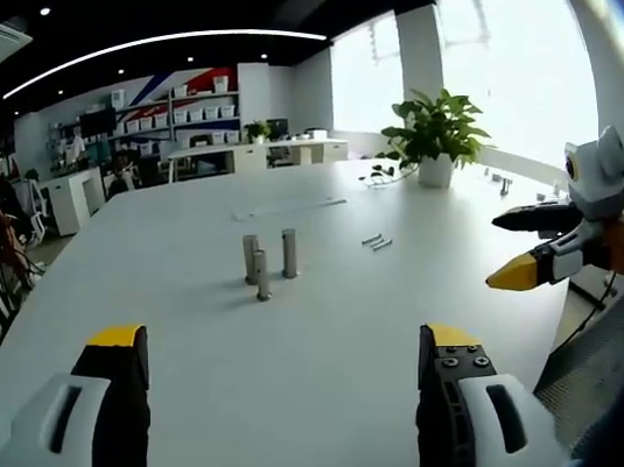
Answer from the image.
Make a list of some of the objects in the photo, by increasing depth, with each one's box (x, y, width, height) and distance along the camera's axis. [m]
metal cylinder: [253, 249, 19, 53]; 0.282 m
metal cylinder: [243, 234, 16, 51]; 0.296 m
metal cylinder: [282, 228, 17, 50]; 0.323 m
green potted plant: [378, 89, 112, 98]; 0.649 m
white desk: [40, 168, 65, 67]; 2.356 m
white desk: [168, 139, 180, 44]; 2.865 m
green potted plant: [245, 120, 26, 24]; 3.239 m
white storage bin: [174, 109, 14, 16]; 4.461 m
white storage bin: [213, 76, 16, 17]; 4.535 m
white storage bin: [204, 106, 15, 14]; 4.641 m

